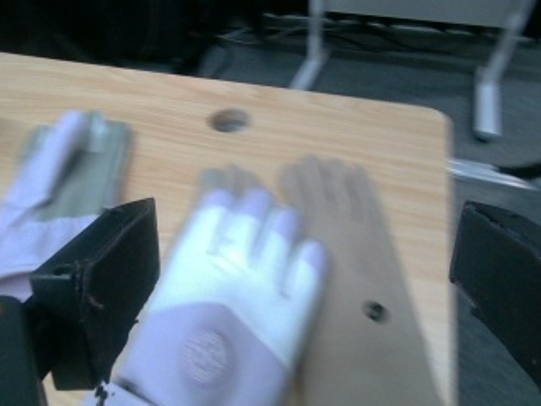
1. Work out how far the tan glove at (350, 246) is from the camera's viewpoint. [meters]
0.295 m
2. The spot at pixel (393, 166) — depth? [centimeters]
38.0 cm
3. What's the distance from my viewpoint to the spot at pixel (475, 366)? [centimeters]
83.0 cm
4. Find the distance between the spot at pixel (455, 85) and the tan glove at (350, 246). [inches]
63.2 in
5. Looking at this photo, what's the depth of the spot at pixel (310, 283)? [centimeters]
25.6 cm
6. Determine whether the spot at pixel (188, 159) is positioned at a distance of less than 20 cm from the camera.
no
